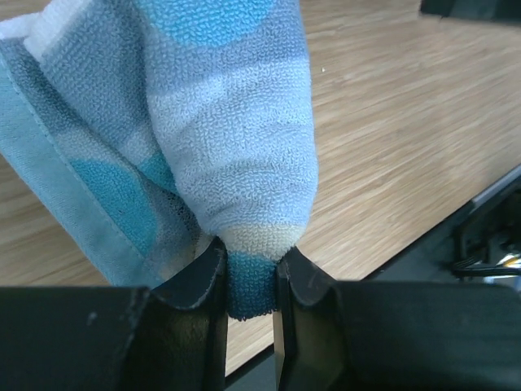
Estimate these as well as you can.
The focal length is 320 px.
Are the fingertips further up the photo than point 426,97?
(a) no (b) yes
a
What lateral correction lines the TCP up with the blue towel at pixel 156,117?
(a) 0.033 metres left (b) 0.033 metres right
a
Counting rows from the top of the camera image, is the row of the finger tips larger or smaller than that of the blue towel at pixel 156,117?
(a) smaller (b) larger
b
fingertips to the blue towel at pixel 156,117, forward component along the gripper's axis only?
0.011 metres
